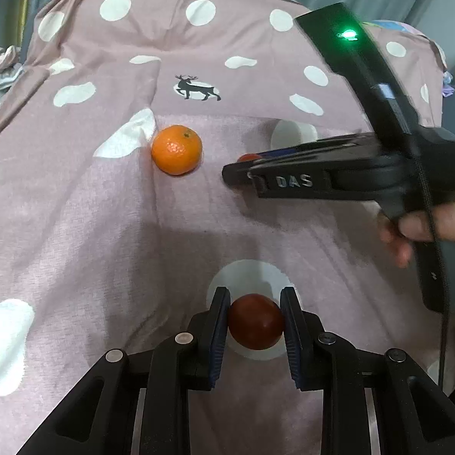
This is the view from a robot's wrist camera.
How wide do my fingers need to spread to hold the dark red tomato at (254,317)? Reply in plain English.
The true width of the dark red tomato at (254,317) is 2.7 centimeters.
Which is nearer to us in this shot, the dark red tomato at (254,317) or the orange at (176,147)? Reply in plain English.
In the comparison between the dark red tomato at (254,317) and the orange at (176,147), the closer to the camera is the dark red tomato.
